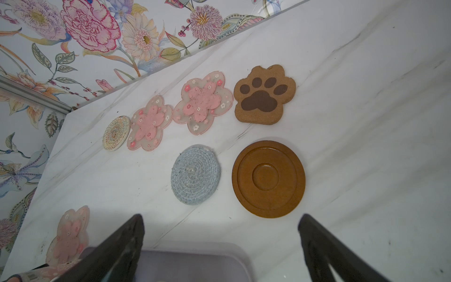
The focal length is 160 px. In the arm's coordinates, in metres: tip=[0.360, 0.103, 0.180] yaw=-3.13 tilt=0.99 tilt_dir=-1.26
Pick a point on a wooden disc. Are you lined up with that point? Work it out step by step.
Wooden disc: at (268, 179)
Where the gripper would land if lowered straight down: (264, 218)
Offset right in the image ≈ 0.014 m
Offset up in the image ≈ 0.051 m
Image right, in the arm's axes = (cos(yaw), sin(yaw)) = (cos(-3.13), sin(-3.13)) = (-1.000, -0.012)
Image up, in the arm's axes = (-sin(yaw), cos(yaw)) = (0.012, -1.000)
Move = offset right * image right + offset up * image up = 0.014 * (-1.000, -0.012) + 0.051 * (0.012, -1.000) = (-0.013, -0.051) m
New position = tip + move = (0.360, 0.103) + (-0.013, -0.051) = (0.347, 0.052) m
Length of the move = sqrt((-0.013)^2 + (-0.051)^2) = 0.053 m
Lined up (within 0.02 m)? 0.053 >= 0.02, so no
